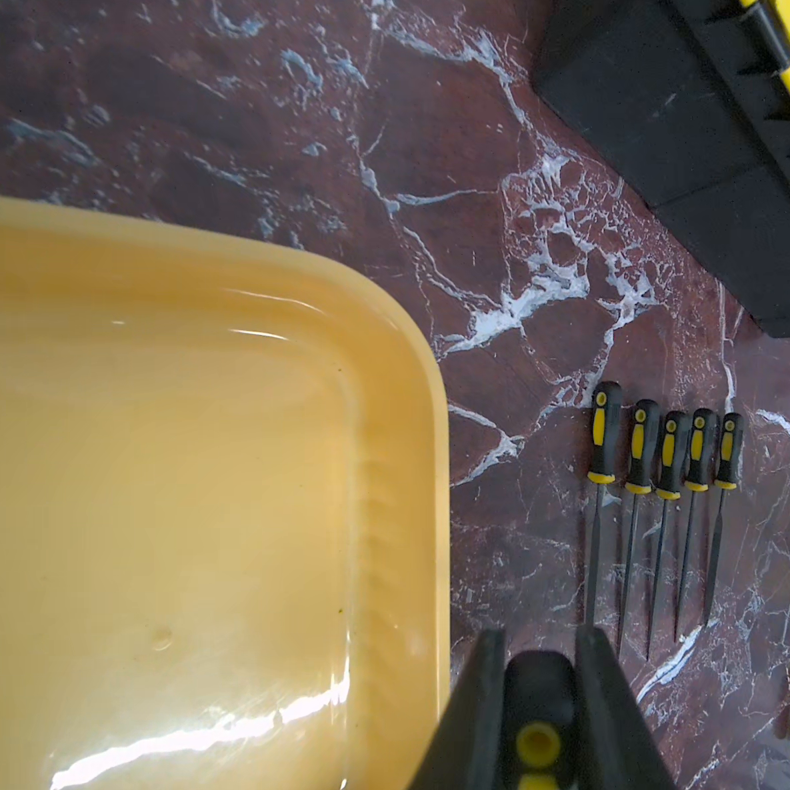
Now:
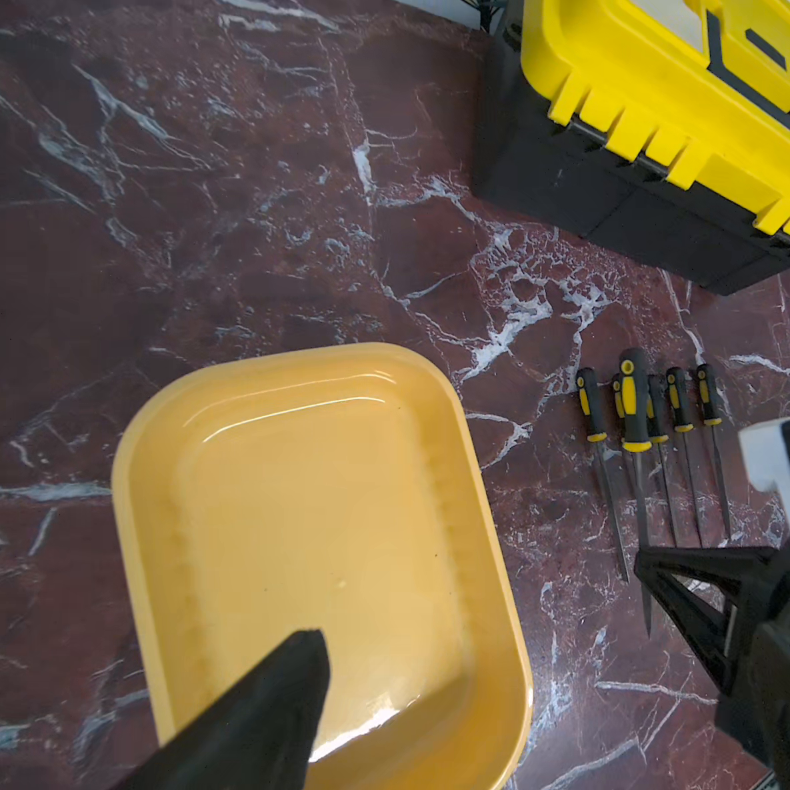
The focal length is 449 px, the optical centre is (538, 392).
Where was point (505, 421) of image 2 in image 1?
[491, 426]
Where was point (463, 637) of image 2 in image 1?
[350, 738]
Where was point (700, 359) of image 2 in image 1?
[729, 405]
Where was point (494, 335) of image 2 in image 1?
[507, 300]
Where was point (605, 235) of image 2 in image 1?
[680, 214]
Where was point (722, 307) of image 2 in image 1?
[764, 349]
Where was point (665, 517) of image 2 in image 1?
[646, 591]
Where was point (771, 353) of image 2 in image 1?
out of view
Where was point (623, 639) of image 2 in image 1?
hidden
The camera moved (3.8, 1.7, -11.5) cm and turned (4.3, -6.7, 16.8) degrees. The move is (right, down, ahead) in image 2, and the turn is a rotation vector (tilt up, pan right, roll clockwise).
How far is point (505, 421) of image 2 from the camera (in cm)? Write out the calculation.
Match in image 1: (491, 426)
Lens distortion: small
Without the rotation = (491, 426) rotated by (-4.3, 6.7, -16.8) degrees = (560, 464)
Parallax in x = 560 - 505 = 55 px
Pixels from centre = 560 - 538 = 22 px
Depth = (focal length · move right - pixels from centre · move ahead) / parallax = (449 · 3.8 - 22 · (-11.5)) / 55 = (1706.2 - (-253)) / 55 = 1959.2 / 55 = 35.6 cm
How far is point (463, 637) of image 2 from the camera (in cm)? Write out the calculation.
Match in image 1: (350, 738)
Lens distortion: small, but non-square pixels can throw off triangulation
Depth ≈ 30.7 cm
